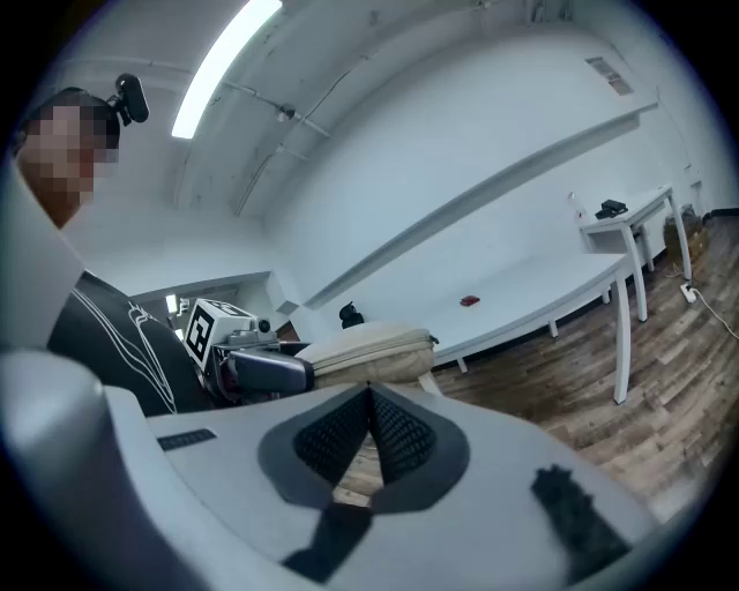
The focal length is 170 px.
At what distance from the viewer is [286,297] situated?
2.057 m

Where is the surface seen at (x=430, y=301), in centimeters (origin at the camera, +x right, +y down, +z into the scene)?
(55.7, 8.2, 157.1)

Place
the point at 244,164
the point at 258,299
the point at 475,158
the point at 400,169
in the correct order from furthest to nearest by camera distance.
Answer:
the point at 258,299 > the point at 244,164 > the point at 400,169 > the point at 475,158

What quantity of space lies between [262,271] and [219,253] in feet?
1.854

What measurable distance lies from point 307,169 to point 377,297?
172.4cm

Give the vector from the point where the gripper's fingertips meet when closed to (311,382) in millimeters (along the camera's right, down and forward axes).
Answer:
(-39, 17, 17)

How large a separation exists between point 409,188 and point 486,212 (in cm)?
68.7

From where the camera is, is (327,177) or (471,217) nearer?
(471,217)

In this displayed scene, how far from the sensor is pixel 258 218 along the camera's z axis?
218.8 cm

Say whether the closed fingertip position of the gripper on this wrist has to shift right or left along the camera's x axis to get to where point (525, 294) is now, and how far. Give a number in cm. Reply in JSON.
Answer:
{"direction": "right", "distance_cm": 64.8}

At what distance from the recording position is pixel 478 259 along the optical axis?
1.328m

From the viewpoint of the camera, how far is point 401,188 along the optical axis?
1.371 meters

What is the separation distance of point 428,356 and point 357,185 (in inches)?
70.29

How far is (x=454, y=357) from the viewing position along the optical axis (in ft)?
1.940

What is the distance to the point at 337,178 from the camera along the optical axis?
5.295ft

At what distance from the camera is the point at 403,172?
1.333 metres

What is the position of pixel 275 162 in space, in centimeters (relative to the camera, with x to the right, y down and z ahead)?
(-110.3, -152.7, 160.5)

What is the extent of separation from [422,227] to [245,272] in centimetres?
200.9

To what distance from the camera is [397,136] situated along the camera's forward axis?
50.19 inches

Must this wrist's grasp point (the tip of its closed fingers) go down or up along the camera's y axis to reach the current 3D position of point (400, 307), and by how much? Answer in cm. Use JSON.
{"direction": "down", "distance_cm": 9.2}

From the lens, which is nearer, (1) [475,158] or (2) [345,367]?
(2) [345,367]

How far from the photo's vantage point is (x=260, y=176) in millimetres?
1607

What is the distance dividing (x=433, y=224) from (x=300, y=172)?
66.89 inches

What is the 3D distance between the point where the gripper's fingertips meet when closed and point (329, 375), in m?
0.038

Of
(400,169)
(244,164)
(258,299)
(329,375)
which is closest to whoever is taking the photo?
(329,375)

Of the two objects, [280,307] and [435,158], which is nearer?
[435,158]

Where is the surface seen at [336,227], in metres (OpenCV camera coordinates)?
(-0.346, -0.672, 1.721)
